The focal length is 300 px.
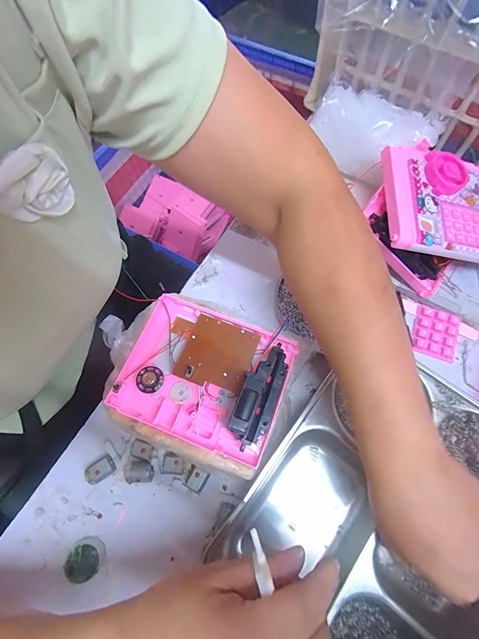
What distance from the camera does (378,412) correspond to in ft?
0.682

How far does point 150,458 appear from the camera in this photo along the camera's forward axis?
1.019 feet

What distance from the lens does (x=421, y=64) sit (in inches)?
14.66

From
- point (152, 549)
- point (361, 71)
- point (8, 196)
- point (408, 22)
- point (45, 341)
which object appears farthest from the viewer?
point (361, 71)

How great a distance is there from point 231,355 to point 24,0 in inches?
10.93

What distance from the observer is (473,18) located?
0.307 meters

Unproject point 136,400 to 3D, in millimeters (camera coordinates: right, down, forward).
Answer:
(-105, 83, 309)

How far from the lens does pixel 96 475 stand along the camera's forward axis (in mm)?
305

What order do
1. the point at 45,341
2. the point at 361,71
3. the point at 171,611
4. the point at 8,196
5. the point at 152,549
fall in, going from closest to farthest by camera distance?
the point at 171,611, the point at 8,196, the point at 45,341, the point at 152,549, the point at 361,71

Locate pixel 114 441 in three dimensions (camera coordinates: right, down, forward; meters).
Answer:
(-0.136, 0.132, 0.329)

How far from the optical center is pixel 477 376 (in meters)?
0.350

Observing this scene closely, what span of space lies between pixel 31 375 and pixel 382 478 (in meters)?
0.296

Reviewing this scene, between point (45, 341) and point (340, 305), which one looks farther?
point (45, 341)

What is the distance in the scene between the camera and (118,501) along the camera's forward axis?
0.310m

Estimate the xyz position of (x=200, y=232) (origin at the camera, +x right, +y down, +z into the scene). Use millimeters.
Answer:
(-112, -248, 863)

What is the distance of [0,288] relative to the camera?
21.6 centimetres

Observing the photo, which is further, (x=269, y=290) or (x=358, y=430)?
(x=269, y=290)

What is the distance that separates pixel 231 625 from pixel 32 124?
11.53 inches

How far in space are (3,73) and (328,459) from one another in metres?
0.384

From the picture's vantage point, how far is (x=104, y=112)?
0.194m

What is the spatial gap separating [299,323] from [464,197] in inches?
9.40

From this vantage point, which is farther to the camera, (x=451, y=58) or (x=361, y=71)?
(x=361, y=71)

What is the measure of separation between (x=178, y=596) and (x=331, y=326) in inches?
7.48
